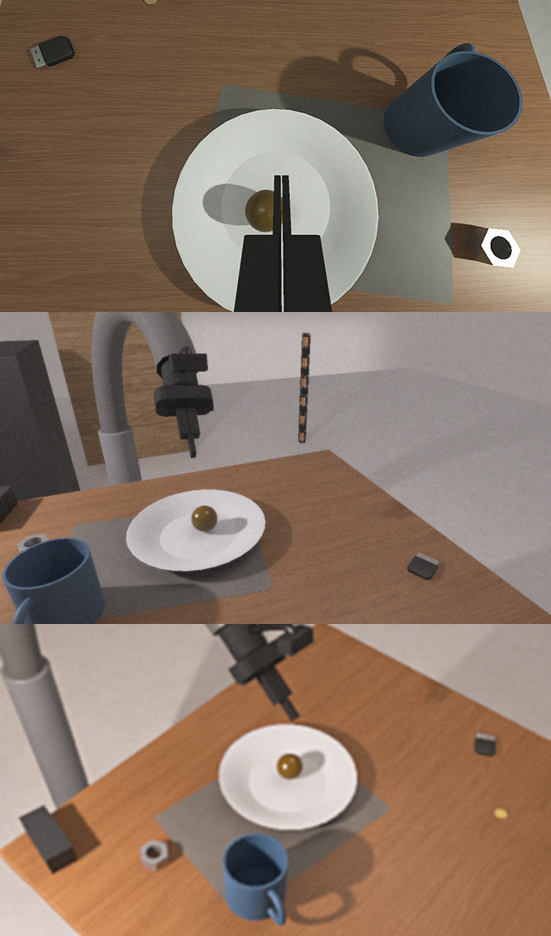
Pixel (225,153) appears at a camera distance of 0.262 meters.
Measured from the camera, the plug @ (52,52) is 0.289 meters away.
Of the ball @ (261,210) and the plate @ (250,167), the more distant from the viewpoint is the plate.
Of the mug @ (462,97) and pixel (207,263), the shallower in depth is pixel (207,263).
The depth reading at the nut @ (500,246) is 0.254 meters.
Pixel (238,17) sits 0.323 meters from the camera.
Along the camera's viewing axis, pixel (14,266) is 0.236 meters out.
